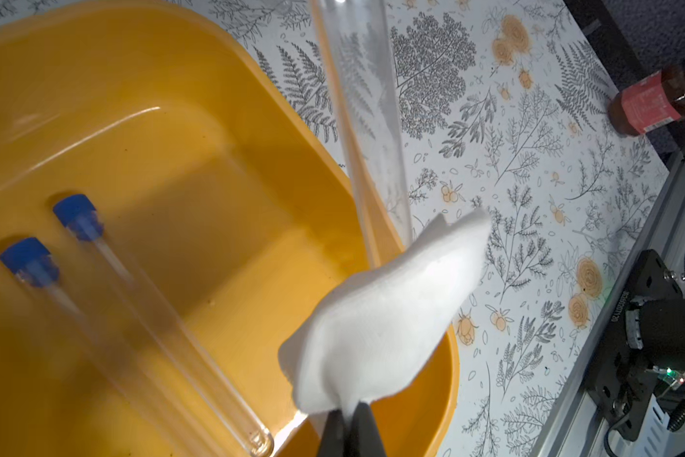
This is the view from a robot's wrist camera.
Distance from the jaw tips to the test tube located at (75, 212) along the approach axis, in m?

0.085 meters forward.

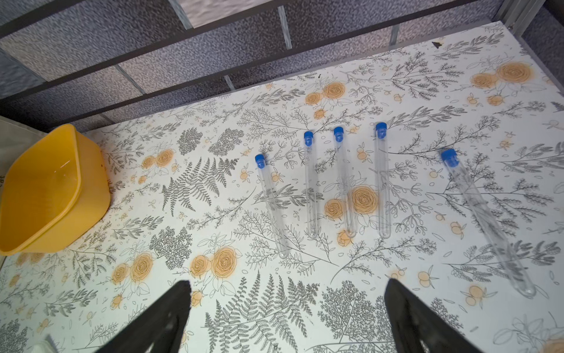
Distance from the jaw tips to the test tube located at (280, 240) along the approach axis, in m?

0.148 meters forward.

